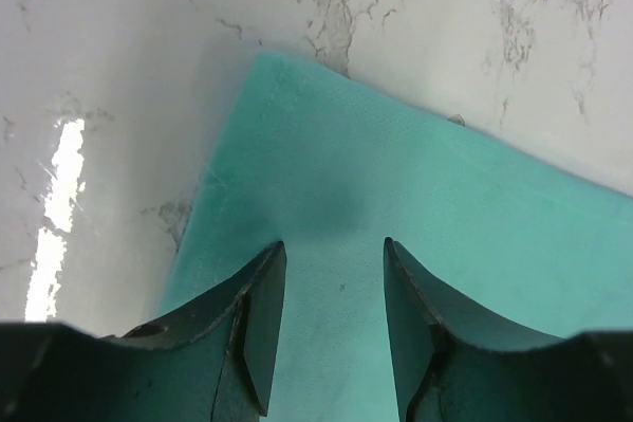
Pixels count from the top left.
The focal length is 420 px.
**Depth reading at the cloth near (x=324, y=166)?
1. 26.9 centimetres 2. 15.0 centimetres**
2. 15.0 centimetres

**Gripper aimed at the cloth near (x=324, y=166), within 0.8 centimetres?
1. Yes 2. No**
2. No

